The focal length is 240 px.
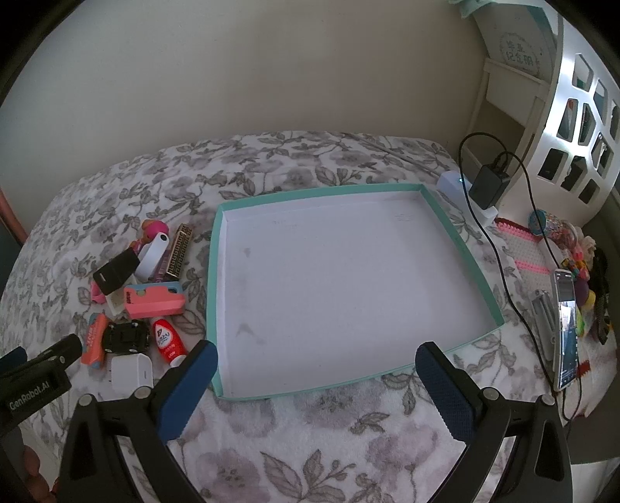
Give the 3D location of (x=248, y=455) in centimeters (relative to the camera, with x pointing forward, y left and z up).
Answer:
(15.9, 5.9, -16.3)

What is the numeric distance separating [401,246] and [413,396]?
0.179m

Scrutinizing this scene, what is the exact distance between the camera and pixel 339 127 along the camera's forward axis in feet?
1.648

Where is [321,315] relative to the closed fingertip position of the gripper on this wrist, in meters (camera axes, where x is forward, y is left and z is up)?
(0.107, -0.006, -0.007)

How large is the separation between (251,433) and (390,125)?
0.649 meters

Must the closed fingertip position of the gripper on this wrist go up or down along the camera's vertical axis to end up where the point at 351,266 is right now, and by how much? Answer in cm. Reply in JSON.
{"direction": "up", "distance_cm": 4.3}

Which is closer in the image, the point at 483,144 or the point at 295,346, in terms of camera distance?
the point at 295,346

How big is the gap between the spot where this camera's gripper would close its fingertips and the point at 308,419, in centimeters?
10.7

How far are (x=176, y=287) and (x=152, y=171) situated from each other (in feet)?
1.192

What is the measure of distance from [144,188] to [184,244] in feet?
0.804

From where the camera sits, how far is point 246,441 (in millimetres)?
168

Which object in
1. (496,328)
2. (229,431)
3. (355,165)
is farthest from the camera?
(355,165)

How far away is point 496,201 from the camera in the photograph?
0.289 metres

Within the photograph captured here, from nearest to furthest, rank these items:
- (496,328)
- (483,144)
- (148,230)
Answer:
(496,328)
(148,230)
(483,144)

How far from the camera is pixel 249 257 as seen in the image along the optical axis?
274 millimetres

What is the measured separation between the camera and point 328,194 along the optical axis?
12.16 inches

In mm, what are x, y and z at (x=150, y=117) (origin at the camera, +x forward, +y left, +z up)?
(412, 428, 408)

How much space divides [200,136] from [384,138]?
45.5 cm

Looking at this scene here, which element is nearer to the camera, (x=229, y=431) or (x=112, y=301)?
(x=229, y=431)

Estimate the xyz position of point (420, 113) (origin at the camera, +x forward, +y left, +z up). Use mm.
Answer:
(453, -264, 397)

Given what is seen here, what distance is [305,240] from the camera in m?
0.288

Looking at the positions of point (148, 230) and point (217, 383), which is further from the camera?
point (148, 230)

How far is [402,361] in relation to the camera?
20.9 cm

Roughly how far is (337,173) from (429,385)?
34.3cm

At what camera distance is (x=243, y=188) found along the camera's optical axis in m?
0.344

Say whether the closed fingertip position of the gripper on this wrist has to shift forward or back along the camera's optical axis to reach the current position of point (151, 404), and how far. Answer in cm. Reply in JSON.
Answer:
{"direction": "back", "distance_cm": 7.4}

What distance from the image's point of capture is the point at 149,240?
0.261 m
